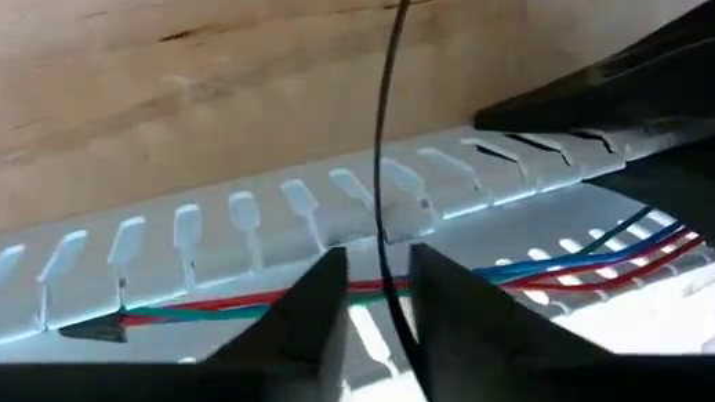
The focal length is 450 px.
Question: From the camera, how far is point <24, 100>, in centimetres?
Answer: around 10.7 cm

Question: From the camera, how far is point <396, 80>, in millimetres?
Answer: around 135 mm

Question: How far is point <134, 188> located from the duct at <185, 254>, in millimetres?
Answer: around 30 mm

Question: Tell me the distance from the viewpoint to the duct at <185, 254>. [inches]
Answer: around 4.3 in

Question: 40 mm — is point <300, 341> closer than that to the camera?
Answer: no

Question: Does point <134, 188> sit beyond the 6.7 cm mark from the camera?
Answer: yes

